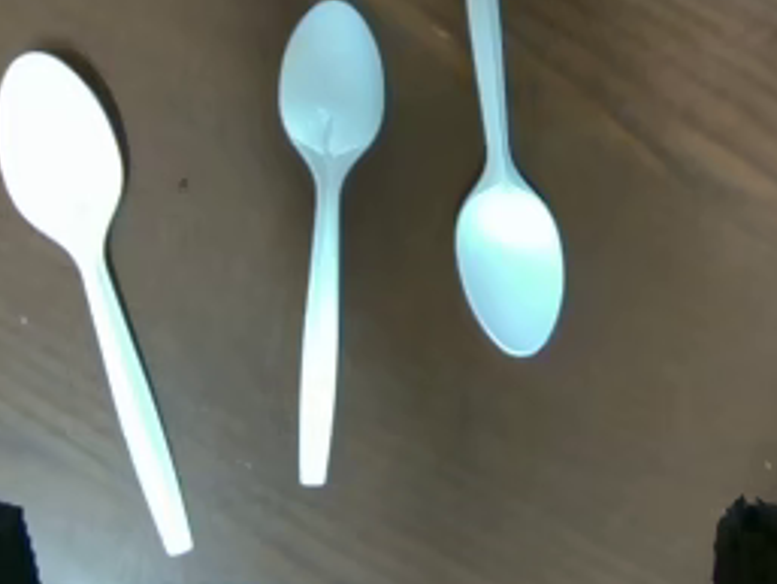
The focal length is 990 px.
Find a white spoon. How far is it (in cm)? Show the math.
Pixel: (334, 65)
Opposite edges: (331, 1), (331, 440)
Size in the image = 440 - 1 = 439 px
Physical size ≈ 15.4 cm
Distance = focal length × physical size / size in the image = 990 × 15.4 / 439 = 34.7 cm
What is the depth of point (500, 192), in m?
0.344
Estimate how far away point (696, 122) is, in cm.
36.9
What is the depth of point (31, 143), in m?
0.325
